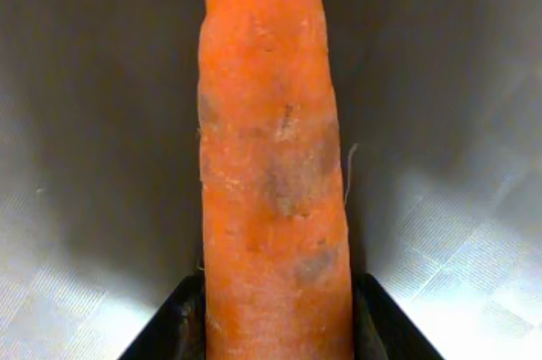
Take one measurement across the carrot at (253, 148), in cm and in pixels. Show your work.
True size ≈ 2.2 cm
Opposite edges: (201, 150), (338, 145)
Size in the image = √((338 − 201)² + (150 − 145)²) = 137 px
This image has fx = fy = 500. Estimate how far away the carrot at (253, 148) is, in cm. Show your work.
Depth = focal length × true size ÷ size in the image = 500 × 2.2 ÷ 137 = 8.0 cm
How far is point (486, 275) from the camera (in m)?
0.094
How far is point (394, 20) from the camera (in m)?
0.080
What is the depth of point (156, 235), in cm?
9.2
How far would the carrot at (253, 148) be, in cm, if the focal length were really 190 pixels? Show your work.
Depth = focal length × true size ÷ size in the image = 190 × 2.2 ÷ 137 = 3.1 cm
